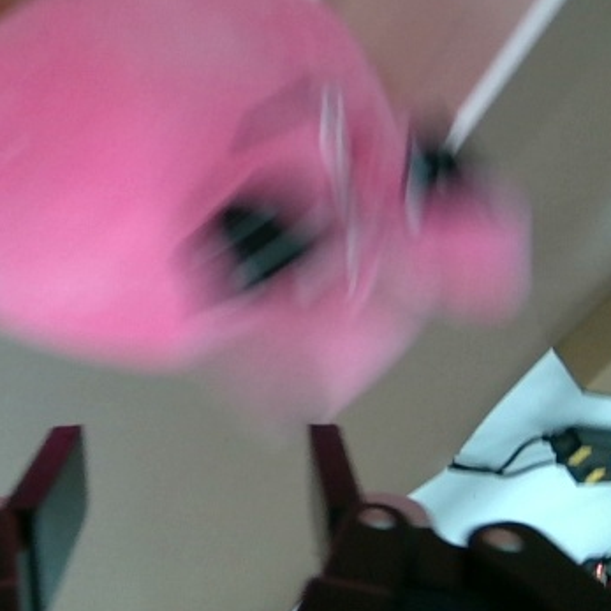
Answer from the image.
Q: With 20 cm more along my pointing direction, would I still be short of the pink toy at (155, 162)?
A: No
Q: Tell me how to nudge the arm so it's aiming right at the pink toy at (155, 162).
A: Left: 1.8 cm, then up: 6.6 cm
